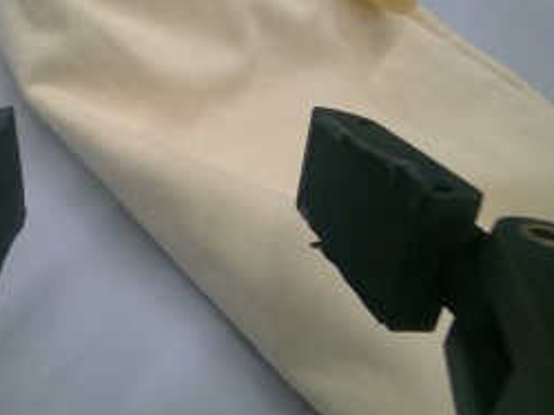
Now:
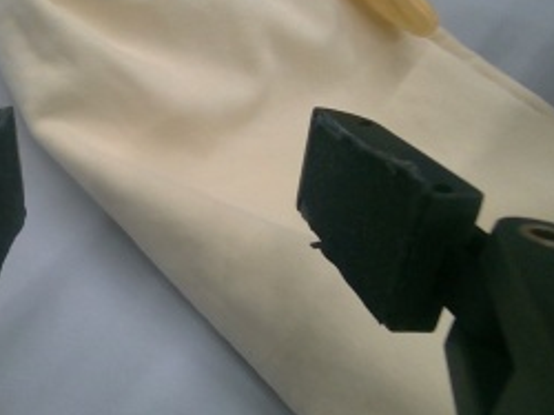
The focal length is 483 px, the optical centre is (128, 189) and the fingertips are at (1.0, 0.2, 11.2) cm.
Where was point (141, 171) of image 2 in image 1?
[130, 136]
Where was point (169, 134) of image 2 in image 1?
[158, 102]
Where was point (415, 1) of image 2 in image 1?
out of view
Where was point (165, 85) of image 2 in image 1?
[153, 54]
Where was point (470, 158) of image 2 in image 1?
[448, 132]
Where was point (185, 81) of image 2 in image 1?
[173, 51]
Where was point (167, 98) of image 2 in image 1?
[156, 67]
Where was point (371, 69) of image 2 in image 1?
[353, 46]
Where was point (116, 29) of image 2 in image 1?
[107, 0]
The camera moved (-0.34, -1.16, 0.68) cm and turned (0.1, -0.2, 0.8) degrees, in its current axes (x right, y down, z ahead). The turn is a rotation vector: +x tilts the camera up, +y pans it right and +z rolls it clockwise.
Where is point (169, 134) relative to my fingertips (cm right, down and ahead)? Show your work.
In image 1: (158, 102)
Lens distortion: small
Without the rotation = (158, 102) rotated by (-0.1, 0.2, -0.8) degrees = (158, 102)
Shift in y = 102 - 134 = -32 px
Pixels from centre = 102 - 189 = -87 px
Depth = (focal length * move down - pixels from centre * move ahead) / shift = (483 * (-1.16) - (-87) * 0.68) / (-32) = (-560.28 - (-59.16)) / (-32) = -501.12 / (-32) = 15.7 cm
Right of the camera = (x - centre x) * depth / focal length = (169 - 128) * 15.7 / 483 = 1.3 cm
Down from the camera = (y - centre y) * depth / focal length = (134 - 189) * 15.7 / 483 = -1.8 cm
Offset = (right, down, depth) - fingertips = (1.3, -1.8, 15.7) - (1.0, 0.2, 11.2) = (0.3, -2.0, 4.5) cm
Between the fingers? no
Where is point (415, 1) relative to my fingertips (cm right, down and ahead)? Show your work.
In image 1: out of view, so can't triangulate
Estimated depth ~ 16.9 cm
Right of the camera = (x - centre x) * depth / focal length = (415 - 128) * 16.9 / 483 = 10.0 cm
Down from the camera = (y - centre y) * depth / focal length = (1 - 189) * 16.9 / 483 = -6.6 cm
Offset = (right, down, depth) - fingertips = (10.0, -6.6, 16.9) - (1.0, 0.2, 11.2) = (9.0, -6.8, 5.7) cm
Between the fingers? no
